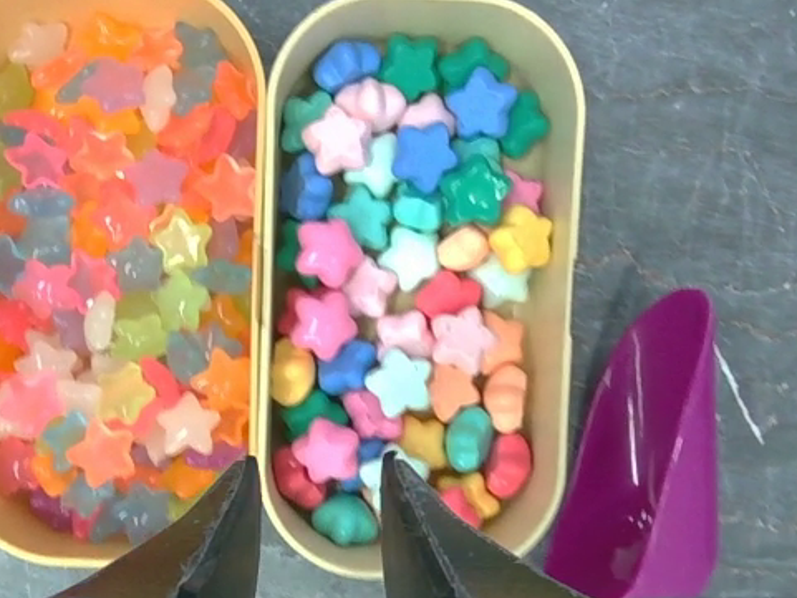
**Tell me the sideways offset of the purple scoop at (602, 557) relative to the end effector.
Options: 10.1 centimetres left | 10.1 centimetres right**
10.1 centimetres right

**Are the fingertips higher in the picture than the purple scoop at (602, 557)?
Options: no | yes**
yes

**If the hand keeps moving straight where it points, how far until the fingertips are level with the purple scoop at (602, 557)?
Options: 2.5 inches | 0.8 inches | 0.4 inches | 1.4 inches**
1.4 inches

